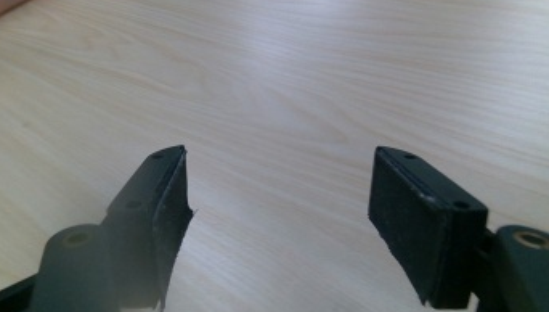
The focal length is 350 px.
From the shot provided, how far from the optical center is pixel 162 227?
7.5 centimetres

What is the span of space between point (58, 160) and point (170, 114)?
77 millimetres

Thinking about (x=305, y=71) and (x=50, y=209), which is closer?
(x=50, y=209)

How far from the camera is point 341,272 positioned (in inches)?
6.10

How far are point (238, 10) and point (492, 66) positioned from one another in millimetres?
205

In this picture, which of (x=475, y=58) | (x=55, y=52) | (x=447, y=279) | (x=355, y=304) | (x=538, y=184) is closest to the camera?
(x=447, y=279)

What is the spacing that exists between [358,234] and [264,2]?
24.1cm

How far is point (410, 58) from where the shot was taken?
0.811ft

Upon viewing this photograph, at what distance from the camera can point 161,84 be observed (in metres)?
0.254

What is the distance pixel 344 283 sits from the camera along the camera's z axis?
0.152 meters

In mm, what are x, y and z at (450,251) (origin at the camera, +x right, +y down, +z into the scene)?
(35, 19, 72)

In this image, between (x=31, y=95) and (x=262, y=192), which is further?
(x=31, y=95)

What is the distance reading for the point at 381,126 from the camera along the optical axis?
20.9 cm

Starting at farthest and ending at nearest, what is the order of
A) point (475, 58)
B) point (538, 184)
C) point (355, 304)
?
1. point (475, 58)
2. point (538, 184)
3. point (355, 304)

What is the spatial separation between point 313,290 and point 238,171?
0.248 feet

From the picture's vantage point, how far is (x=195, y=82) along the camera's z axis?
252 millimetres

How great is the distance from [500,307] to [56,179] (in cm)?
22.0

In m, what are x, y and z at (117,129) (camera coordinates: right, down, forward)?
(-0.105, -0.018, 0.226)

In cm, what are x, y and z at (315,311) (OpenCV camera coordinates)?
(1.6, 6.3, 14.5)

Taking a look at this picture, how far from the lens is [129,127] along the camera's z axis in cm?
22.6

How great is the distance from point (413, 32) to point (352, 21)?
4.8 cm

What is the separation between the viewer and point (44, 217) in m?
0.185
